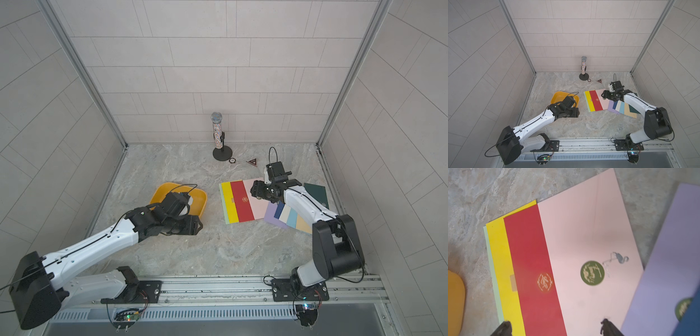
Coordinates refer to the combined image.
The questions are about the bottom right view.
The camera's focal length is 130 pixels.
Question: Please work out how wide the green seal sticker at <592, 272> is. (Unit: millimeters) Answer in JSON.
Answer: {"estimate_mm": 31}

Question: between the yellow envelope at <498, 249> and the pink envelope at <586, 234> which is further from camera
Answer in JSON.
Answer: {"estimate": "yellow envelope"}

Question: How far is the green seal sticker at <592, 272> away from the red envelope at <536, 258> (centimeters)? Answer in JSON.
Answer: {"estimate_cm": 9.0}

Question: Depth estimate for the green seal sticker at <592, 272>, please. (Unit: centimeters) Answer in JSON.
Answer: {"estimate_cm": 17.6}

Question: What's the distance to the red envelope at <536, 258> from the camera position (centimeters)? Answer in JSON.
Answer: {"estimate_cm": 21.1}

